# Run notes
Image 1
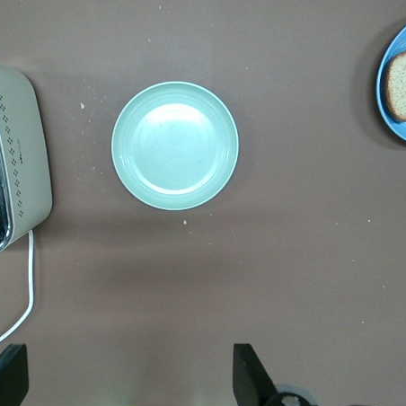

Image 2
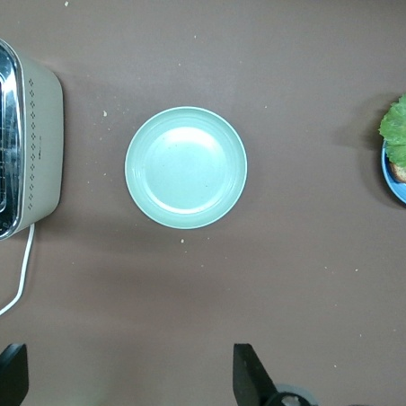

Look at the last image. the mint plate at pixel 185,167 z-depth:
58.7 cm
